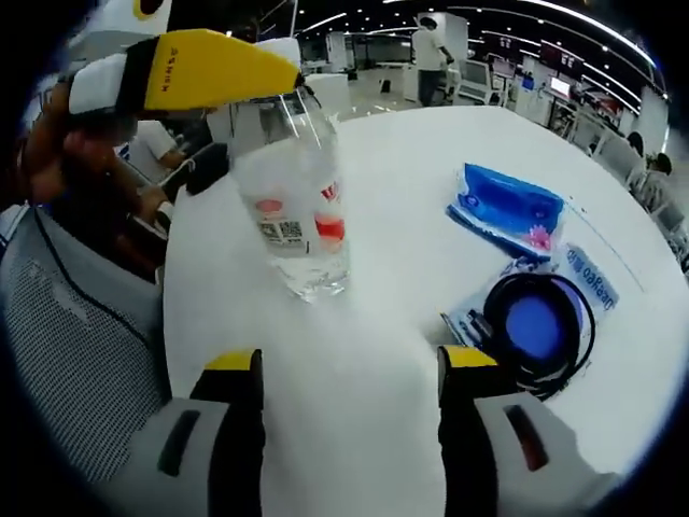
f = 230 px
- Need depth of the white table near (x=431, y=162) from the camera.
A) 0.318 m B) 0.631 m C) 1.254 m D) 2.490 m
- A) 0.318 m
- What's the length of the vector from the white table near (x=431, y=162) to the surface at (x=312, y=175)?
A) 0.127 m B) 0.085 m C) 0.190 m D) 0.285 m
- D) 0.285 m
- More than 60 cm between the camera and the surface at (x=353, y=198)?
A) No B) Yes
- A) No
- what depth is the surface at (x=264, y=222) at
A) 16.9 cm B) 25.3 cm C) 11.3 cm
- C) 11.3 cm
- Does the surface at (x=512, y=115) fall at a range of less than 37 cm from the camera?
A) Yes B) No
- B) No
